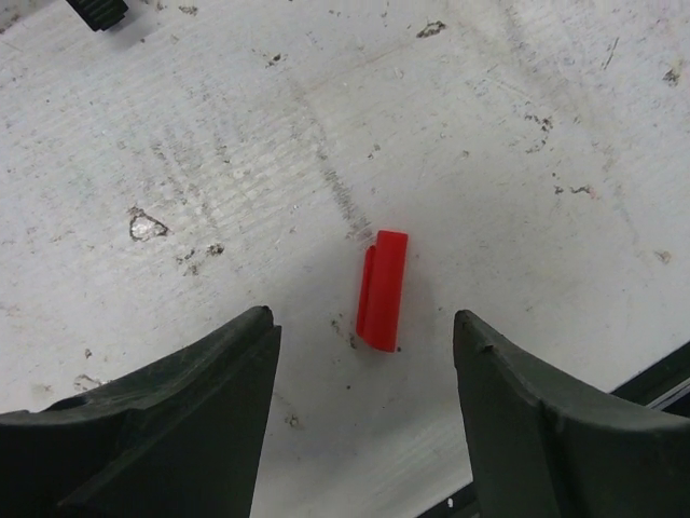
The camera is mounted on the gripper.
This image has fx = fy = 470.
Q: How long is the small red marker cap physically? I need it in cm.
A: About 4.1 centimetres
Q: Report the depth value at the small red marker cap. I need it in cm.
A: About 16.5 centimetres
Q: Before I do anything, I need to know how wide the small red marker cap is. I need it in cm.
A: About 1.5 centimetres
